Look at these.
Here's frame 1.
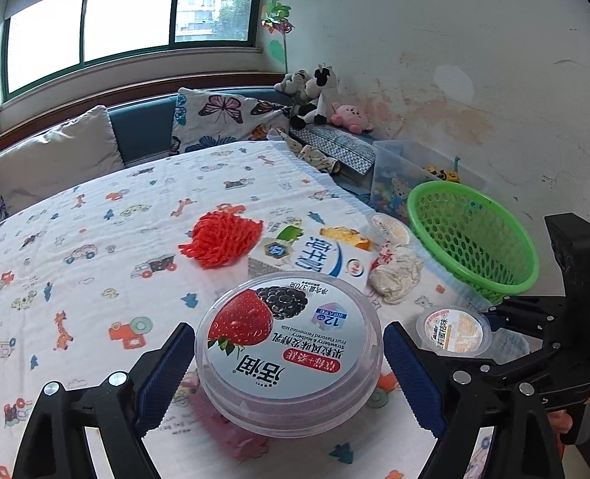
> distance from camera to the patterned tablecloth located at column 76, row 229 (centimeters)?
28.9 cm
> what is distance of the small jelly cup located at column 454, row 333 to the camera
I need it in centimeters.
17.6 cm
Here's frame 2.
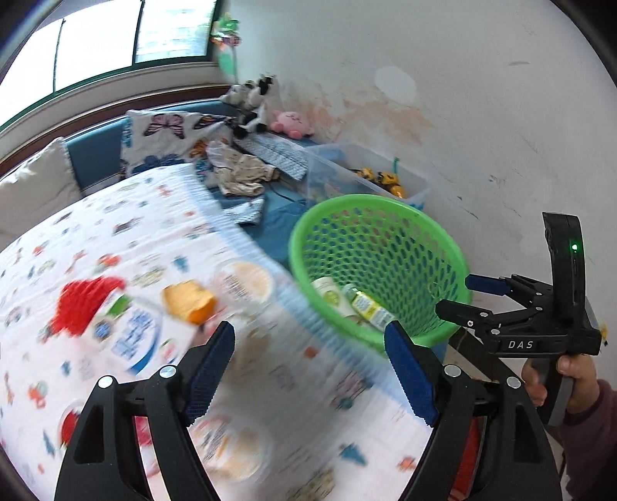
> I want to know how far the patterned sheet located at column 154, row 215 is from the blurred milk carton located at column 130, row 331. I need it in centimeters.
24.3 cm
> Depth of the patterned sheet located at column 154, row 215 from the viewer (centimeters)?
33.0 cm
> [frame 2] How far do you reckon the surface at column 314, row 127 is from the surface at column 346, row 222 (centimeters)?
92.9 cm
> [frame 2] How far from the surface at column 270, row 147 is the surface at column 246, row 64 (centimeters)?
76.4 cm
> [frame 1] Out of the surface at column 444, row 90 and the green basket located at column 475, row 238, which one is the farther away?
the surface at column 444, row 90
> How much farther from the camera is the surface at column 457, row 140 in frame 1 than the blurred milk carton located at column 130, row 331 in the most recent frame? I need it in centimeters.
72.4 cm
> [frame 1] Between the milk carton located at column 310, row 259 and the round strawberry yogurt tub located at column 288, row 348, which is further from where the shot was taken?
the milk carton
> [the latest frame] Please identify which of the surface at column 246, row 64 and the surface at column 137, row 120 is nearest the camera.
the surface at column 137, row 120
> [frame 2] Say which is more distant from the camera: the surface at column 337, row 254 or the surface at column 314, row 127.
the surface at column 314, row 127
